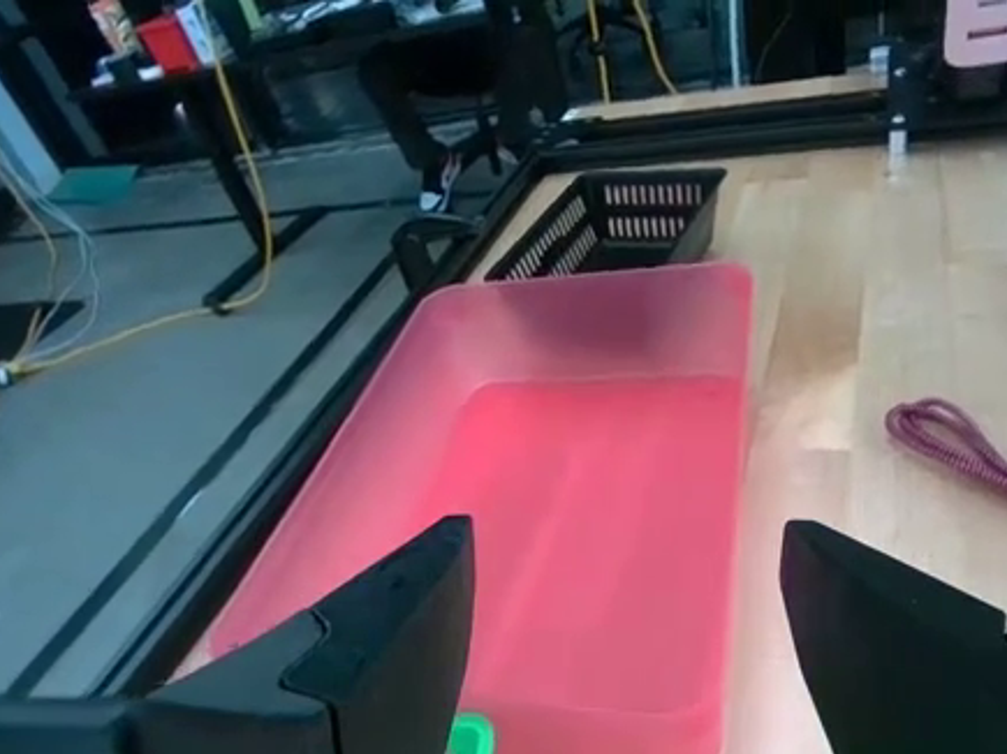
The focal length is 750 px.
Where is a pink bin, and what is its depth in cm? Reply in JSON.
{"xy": [547, 419], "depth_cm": 43.3}
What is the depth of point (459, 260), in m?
0.574
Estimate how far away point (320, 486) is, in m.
0.333
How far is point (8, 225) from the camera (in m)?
3.879
